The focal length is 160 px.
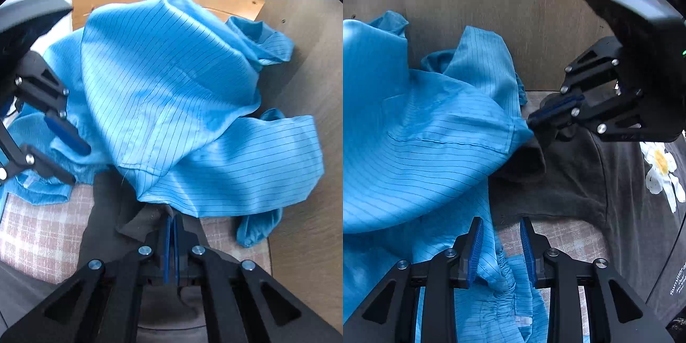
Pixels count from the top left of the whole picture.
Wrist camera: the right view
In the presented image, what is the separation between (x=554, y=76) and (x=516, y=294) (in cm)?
35.7

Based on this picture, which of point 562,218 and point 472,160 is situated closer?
point 472,160

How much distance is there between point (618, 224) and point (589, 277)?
0.160 m

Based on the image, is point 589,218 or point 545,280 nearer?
point 545,280

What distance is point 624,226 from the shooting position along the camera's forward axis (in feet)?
0.596

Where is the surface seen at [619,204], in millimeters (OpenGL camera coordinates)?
(148, -45, -192)

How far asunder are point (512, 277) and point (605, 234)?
126mm

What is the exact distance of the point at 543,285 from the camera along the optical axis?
63 mm

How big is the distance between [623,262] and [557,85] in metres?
0.337

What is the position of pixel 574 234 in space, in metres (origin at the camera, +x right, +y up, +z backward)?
(0.071, -0.073, -0.172)

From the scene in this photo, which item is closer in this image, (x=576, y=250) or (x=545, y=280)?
(x=545, y=280)

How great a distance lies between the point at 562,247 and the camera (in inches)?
6.45

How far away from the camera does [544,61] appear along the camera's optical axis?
0.802 ft

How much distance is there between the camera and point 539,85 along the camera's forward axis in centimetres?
28.7

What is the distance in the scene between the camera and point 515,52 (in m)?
0.217

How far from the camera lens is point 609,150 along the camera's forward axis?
0.222 metres

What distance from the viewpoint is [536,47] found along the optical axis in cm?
21.6
